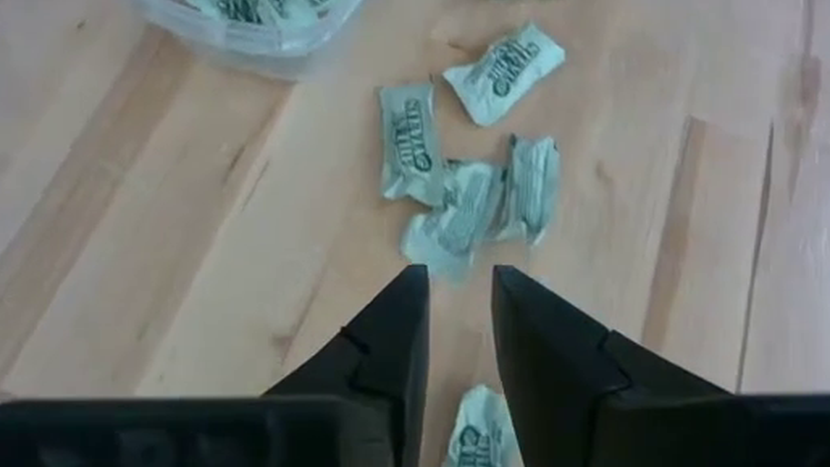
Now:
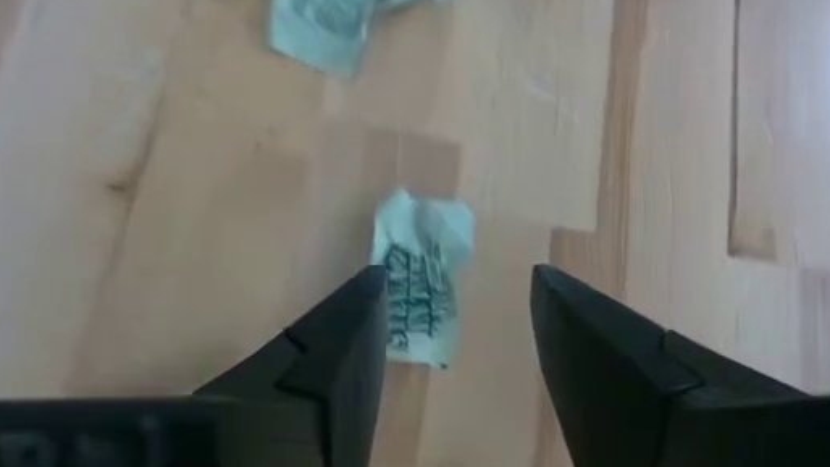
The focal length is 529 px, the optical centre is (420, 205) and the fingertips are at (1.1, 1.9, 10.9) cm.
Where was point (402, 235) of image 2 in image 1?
[476, 419]
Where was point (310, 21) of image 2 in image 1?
[434, 241]
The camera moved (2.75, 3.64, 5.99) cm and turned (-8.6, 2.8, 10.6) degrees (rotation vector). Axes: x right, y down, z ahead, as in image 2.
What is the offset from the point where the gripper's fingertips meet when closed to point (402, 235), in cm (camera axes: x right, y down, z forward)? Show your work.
Same point in image 1: (476, 419)
Lens distortion: small
With the camera's turn undone = (476, 419) rotated by (8.6, -2.8, -10.6) degrees = (477, 320)
Disparity in y = 320 - 235 = 85 px
Pixels from centre = 320 - 205 = 115 px
Depth = (focal length * move down - pixels from centre * move ahead) / disparity = (529 * 3.64 - 115 * 5.99) / 85 = (1925.56 - 688.85) / 85 = 1236.71 / 85 = 14.5 cm
Right of the camera = (x - centre x) * depth / focal length = (402 - 420) * 14.5 / 529 = -0.5 cm
Down from the camera = (y - centre y) * depth / focal length = (235 - 205) * 14.5 / 529 = 0.8 cm
From the fingertips = (right, down, depth) - fingertips = (-0.5, 0.8, 14.5) - (1.1, 1.9, 10.9) = (-1.6, -1.1, 3.6) cm
Between the fingers? no
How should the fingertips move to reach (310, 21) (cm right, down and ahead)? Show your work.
Same point in image 1: (434, 241)
Lens distortion: small
With the camera's turn undone = (434, 241) rotated by (8.6, -2.8, -10.6) degrees = (407, 161)
Disparity in y = 161 - 21 = 140 px
Pixels from centre = 161 - 205 = -44 px
Depth = (focal length * move down - pixels from centre * move ahead) / disparity = (529 * 3.64 - (-44) * 5.99) / 140 = (1925.56 - (-263.56)) / 140 = 2189.12 / 140 = 15.6 cm
Right of the camera = (x - centre x) * depth / focal length = (310 - 420) * 15.6 / 529 = -3.2 cm
Down from the camera = (y - centre y) * depth / focal length = (21 - 205) * 15.6 / 529 = -5.4 cm
From the fingertips = (right, down, depth) - fingertips = (-3.2, -5.4, 15.6) - (1.1, 1.9, 10.9) = (-4.3, -7.3, 4.7) cm
Between the fingers? no
